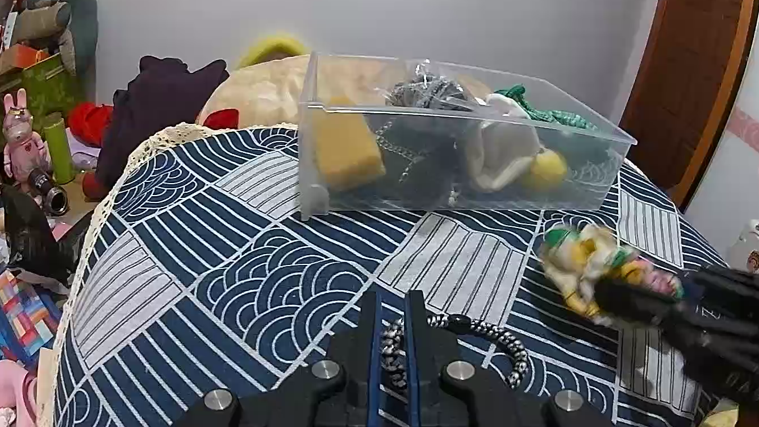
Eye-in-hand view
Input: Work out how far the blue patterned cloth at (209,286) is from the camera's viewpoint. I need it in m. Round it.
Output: Maybe 0.16 metres.
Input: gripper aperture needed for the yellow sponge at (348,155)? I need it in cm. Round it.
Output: 4 centimetres
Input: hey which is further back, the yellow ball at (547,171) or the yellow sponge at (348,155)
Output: the yellow ball
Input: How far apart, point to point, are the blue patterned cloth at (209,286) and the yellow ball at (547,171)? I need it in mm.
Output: 229 millimetres or so.
